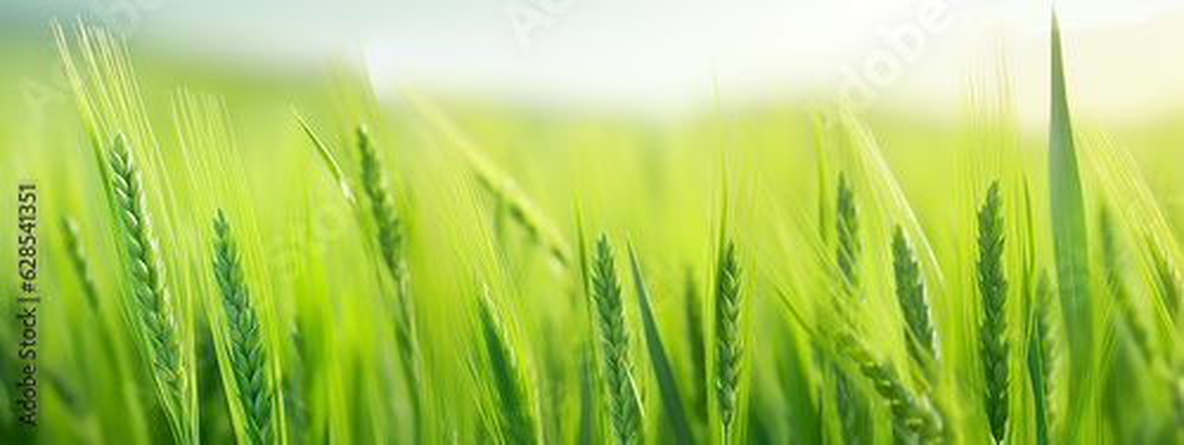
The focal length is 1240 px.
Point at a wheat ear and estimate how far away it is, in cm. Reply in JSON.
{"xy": [728, 334], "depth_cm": 51.8}
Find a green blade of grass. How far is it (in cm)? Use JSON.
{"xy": [1069, 216], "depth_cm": 53.2}
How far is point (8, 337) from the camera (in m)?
0.71
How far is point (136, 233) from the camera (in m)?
0.53
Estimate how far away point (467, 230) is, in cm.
55.2
